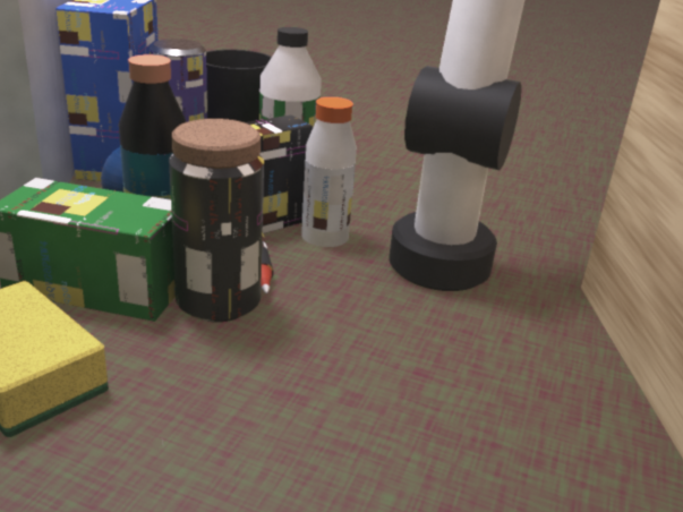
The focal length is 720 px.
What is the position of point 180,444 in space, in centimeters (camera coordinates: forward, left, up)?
(40.9, 9.2, -10.8)

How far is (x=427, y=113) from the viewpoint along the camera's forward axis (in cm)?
53.0

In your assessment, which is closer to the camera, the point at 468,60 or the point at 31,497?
the point at 31,497

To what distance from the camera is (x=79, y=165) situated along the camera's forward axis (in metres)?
0.713

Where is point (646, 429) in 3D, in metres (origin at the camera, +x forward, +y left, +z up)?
(0.451, -0.191, -0.109)

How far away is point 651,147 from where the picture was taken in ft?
1.616

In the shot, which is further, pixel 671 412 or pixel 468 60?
pixel 468 60

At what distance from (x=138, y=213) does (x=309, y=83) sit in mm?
260

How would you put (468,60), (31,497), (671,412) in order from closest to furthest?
1. (31,497)
2. (671,412)
3. (468,60)

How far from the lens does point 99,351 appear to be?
1.399 ft

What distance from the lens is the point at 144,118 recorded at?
529mm

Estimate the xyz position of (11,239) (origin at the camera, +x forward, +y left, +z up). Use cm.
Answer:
(50.7, 23.4, 1.2)

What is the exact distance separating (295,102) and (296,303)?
239 mm

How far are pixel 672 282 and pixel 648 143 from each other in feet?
0.341

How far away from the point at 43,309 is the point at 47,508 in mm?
138

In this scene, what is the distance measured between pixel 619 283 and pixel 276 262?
269 mm

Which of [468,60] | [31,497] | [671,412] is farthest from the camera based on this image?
[468,60]

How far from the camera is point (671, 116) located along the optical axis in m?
0.469

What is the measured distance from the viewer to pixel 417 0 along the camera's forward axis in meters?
1.843

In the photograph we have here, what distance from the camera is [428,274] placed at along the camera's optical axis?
0.573 m

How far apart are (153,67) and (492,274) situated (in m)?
0.319

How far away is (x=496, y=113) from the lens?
51.3 centimetres
